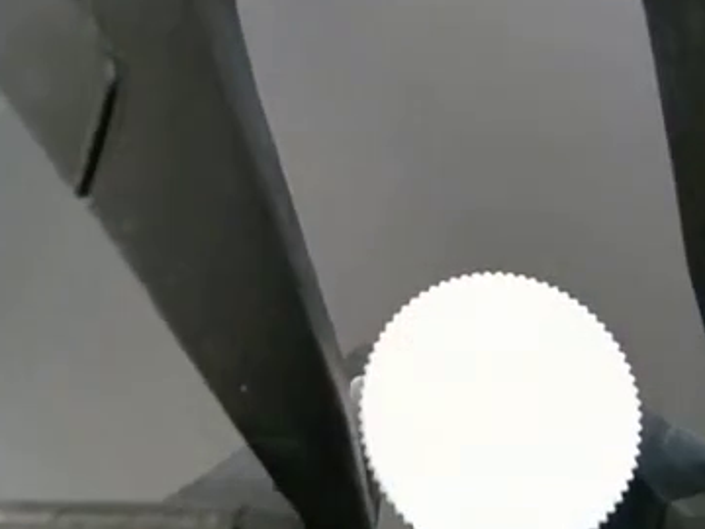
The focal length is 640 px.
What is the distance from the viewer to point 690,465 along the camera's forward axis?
0.063 metres

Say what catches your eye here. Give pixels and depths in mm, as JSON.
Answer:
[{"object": "white cap", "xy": [500, 416], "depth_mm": 63}]

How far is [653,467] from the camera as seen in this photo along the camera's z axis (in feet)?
0.207

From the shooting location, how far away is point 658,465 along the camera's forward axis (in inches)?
2.48

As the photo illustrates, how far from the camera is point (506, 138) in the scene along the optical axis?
0.840 ft

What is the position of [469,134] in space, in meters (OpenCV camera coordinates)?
(0.048, -0.054, 0.259)

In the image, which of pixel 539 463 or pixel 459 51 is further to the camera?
pixel 459 51

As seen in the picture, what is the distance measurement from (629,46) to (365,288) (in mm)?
157

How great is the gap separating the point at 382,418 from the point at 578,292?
0.579ft

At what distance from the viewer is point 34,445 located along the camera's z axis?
230 mm

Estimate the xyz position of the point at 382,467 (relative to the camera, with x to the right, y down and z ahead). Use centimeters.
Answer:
(0.3, 2.0, 6.4)

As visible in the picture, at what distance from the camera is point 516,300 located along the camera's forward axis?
0.213 feet

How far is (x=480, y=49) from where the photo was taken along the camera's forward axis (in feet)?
0.912

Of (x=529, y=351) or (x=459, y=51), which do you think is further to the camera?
(x=459, y=51)

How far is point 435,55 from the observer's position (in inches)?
11.05

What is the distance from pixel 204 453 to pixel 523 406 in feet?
0.578

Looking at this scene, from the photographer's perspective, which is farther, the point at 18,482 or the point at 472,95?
the point at 472,95

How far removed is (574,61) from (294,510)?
255mm
